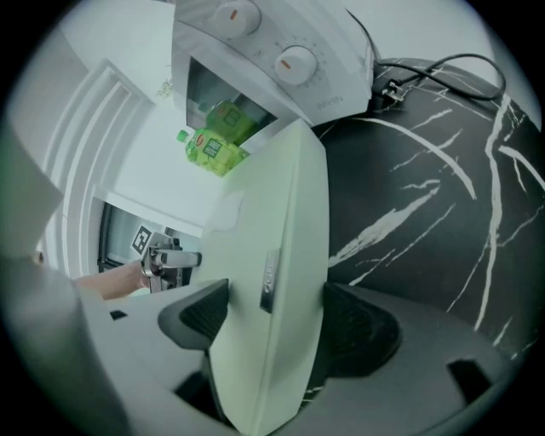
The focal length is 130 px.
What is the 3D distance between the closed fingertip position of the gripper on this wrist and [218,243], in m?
0.062

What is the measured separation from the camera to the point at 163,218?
1.058m

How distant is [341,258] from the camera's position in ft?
0.331

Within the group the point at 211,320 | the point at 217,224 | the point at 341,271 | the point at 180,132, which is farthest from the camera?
the point at 180,132

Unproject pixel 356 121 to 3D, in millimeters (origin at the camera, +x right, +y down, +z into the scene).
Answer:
(111, -131, 131)

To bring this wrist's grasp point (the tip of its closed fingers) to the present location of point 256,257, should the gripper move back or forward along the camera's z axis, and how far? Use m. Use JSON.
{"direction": "back", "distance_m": 0.019}

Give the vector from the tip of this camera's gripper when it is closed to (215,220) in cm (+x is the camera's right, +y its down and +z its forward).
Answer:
(-6.4, -5.1, 4.2)

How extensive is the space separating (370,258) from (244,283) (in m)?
0.097

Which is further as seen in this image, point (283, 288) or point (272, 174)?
point (272, 174)

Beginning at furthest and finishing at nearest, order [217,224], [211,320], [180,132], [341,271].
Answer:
[180,132]
[217,224]
[341,271]
[211,320]

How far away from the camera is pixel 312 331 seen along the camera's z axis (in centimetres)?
6.8

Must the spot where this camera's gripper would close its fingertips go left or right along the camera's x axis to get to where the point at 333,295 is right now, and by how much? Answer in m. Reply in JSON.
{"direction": "right", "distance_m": 0.044}

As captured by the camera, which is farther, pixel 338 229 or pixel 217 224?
pixel 217 224

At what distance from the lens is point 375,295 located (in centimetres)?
5.0

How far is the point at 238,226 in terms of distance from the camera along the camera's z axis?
0.113 meters

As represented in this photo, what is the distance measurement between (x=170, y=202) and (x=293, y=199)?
1.466 m

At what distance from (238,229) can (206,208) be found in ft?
4.597

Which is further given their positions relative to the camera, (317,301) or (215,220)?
(215,220)

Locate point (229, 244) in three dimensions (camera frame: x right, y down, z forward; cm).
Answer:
(-4.1, 2.4, 11.4)

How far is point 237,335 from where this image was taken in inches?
2.83

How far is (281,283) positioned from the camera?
6.6cm

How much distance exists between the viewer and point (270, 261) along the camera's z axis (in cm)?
7.6

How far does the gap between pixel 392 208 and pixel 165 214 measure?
156.3 centimetres

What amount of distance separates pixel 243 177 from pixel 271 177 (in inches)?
1.75

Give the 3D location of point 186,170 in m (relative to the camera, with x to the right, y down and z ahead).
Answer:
(-0.871, -0.478, 1.101)

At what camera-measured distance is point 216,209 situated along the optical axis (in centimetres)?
15.7

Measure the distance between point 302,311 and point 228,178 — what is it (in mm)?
171
